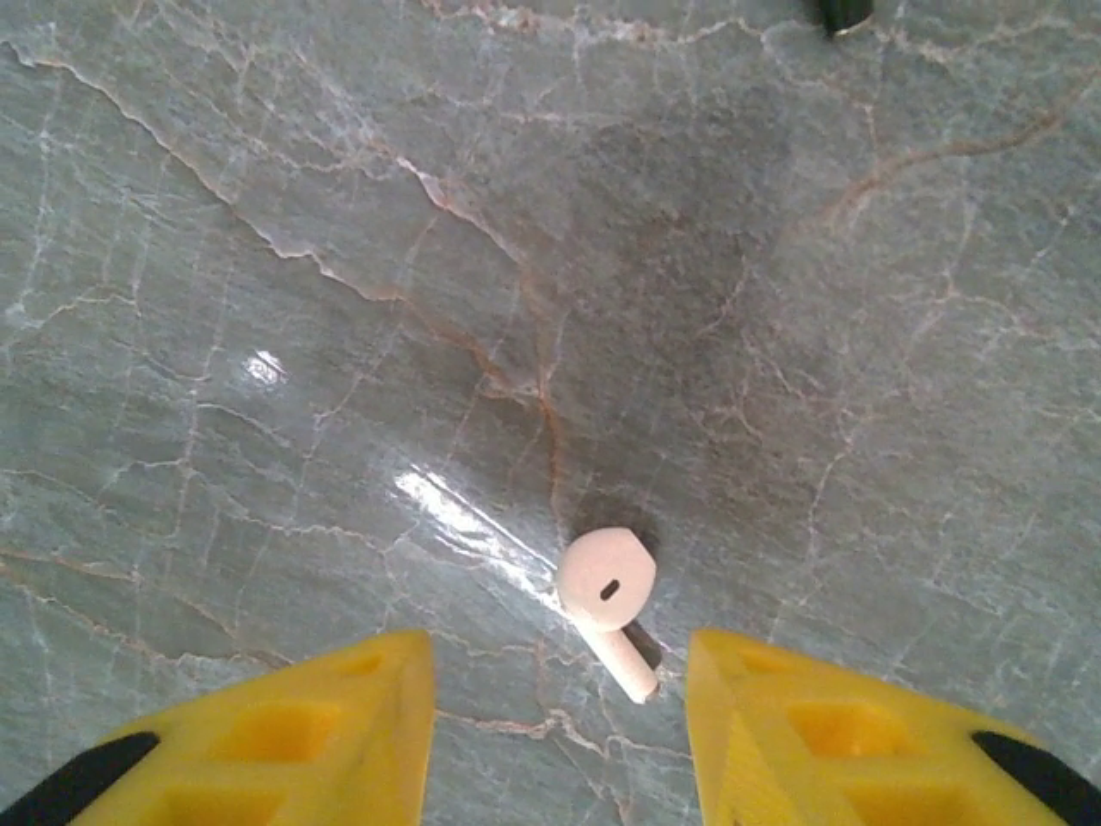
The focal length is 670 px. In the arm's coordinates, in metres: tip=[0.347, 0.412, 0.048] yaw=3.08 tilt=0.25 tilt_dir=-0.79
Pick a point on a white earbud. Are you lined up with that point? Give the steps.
White earbud: at (606, 572)
Spot straight below the gripper: (575, 606)
Offset right in the picture ≈ 0.004 m
Offset up in the picture ≈ 0.005 m
Picture right, in the arm's axes = (cos(yaw), sin(yaw)) = (cos(3.08), sin(3.08)) = (-0.998, 0.062)
Picture up, in the arm's axes = (-sin(yaw), cos(yaw)) = (-0.062, -0.998)
Move = offset right × picture right + offset up × picture up = 0.004 × (-0.998, 0.062) + 0.005 × (-0.062, -0.998) = (-0.004, -0.005) m
Target = tip + move = (0.347, 0.412) + (-0.004, -0.005) = (0.343, 0.407) m
Distance to move = √((-0.004)² + (-0.005)²) = 0.006 m
Lined up (within 0.02 m)? 0.006 < 0.02, so yes
